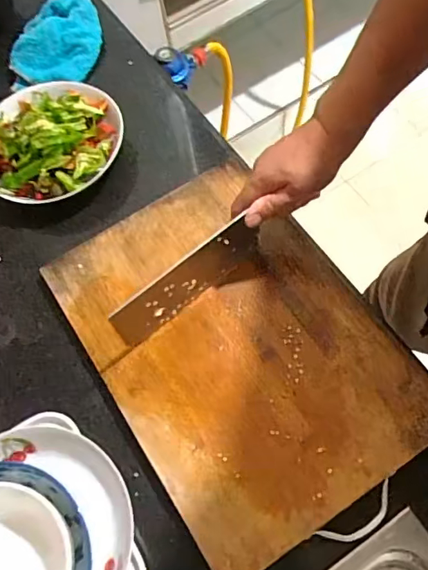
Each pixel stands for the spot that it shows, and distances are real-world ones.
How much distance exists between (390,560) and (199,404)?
0.218m

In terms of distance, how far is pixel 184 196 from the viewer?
58.1cm

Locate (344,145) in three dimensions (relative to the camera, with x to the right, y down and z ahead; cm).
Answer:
(11.5, -12.3, 44.1)

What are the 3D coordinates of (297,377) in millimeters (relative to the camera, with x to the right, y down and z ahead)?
(83, 92, 484)

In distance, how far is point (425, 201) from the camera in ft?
5.848

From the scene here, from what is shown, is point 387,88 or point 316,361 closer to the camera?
point 387,88

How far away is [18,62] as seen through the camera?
0.697 metres

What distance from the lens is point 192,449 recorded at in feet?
1.509

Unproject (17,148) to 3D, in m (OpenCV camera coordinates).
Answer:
(-0.224, -0.155, 0.583)

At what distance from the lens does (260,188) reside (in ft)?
1.519

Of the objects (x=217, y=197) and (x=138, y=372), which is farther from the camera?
(x=217, y=197)

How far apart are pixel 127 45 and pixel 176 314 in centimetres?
41.6

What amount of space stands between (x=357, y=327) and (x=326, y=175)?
15.5cm

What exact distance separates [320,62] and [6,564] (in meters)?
1.506

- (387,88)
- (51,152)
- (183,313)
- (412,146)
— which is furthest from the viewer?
(412,146)

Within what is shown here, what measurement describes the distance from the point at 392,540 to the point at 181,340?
26.7cm

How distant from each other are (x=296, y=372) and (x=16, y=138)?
0.406m

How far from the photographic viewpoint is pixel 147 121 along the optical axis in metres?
0.653

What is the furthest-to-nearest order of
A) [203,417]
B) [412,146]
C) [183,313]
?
[412,146]
[183,313]
[203,417]

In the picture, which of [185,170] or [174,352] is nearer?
[174,352]

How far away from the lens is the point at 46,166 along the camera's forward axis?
1.903ft

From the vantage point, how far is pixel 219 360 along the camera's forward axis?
19.56 inches

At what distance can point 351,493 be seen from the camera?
1.417ft
